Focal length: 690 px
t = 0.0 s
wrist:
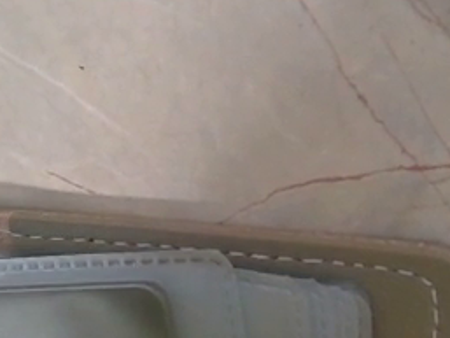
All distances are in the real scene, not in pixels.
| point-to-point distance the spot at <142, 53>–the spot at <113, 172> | 0.6in |
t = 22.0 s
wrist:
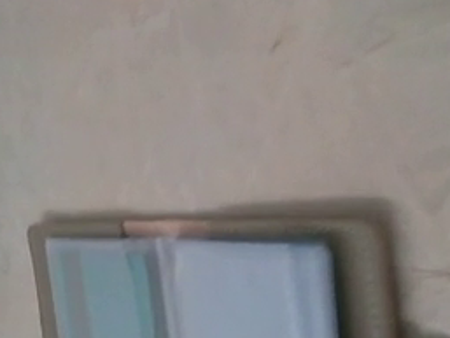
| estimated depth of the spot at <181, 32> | 8.4in |
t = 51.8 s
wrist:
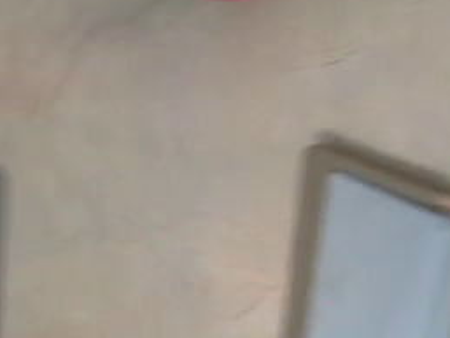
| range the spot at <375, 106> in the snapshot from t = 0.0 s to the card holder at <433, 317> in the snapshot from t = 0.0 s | 1.0in |
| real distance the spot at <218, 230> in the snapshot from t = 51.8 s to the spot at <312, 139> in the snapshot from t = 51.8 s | 3.1in |
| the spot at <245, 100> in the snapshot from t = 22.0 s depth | 7.8in |
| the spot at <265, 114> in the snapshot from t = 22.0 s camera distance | 7.7in |
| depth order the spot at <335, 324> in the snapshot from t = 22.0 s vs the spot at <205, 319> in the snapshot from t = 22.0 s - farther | The spot at <205, 319> in the snapshot from t = 22.0 s |
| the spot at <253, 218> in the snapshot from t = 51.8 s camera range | 11.8in |
